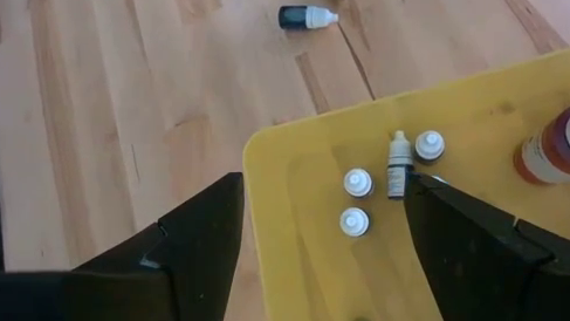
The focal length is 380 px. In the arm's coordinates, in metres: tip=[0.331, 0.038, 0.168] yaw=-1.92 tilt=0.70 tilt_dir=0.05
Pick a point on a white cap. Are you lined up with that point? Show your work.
White cap: pixel (354, 218)
Where the gripper would land, going straight down: (389, 218)
Error right in the image ≈ -0.018 m
Error up in the image ≈ -0.001 m
Image right, in the arm's axes = (cos(yaw), sin(yaw)) = (cos(-1.92), sin(-1.92)) = (-0.342, -0.940)
Image up, in the arm's axes = (-sin(yaw), cos(yaw)) = (0.940, -0.342)
Move = error right × image right + error up × image up = -0.018 × (-0.342, -0.940) + (-0.001) × (0.940, -0.342) = (0.005, 0.017) m
New position = tip + move = (0.331, 0.038) + (0.005, 0.017) = (0.336, 0.055) m
Length of the move = √(0.005² + 0.017²) = 0.018 m
Lined up (within 0.02 m)? 0.018 < 0.02, so yes
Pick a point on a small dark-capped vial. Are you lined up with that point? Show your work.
Small dark-capped vial: pixel (300, 18)
Where the gripper would land, going straight down: (389, 218)
Error right in the image ≈ -0.058 m
Error up in the image ≈ 0.159 m
Image right, in the arm's axes = (cos(yaw), sin(yaw)) = (cos(-1.92), sin(-1.92)) = (-0.342, -0.940)
Image up, in the arm's axes = (-sin(yaw), cos(yaw)) = (0.940, -0.342)
Move = error right × image right + error up × image up = -0.058 × (-0.342, -0.940) + 0.159 × (0.940, -0.342) = (0.169, 0.000) m
New position = tip + move = (0.331, 0.038) + (0.169, 0.000) = (0.500, 0.038) m
Length of the move = √(0.169² + 0.000²) = 0.169 m
Lined up (within 0.02 m)? 0.169 ≥ 0.02, so no
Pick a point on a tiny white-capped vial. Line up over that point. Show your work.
Tiny white-capped vial: pixel (430, 141)
Where the gripper would land, going straight down: (389, 218)
Error right in the image ≈ 0.031 m
Error up in the image ≈ 0.045 m
Image right, in the arm's axes = (cos(yaw), sin(yaw)) = (cos(-1.92), sin(-1.92)) = (-0.342, -0.940)
Image up, in the arm's axes = (-sin(yaw), cos(yaw)) = (0.940, -0.342)
Move = error right × image right + error up × image up = 0.031 × (-0.342, -0.940) + 0.045 × (0.940, -0.342) = (0.032, -0.045) m
New position = tip + move = (0.331, 0.038) + (0.032, -0.045) = (0.363, -0.007) m
Length of the move = √(0.032² + (-0.045)²) = 0.055 m
Lined up before the move (within 0.02 m)? 0.055 ≥ 0.02, so no
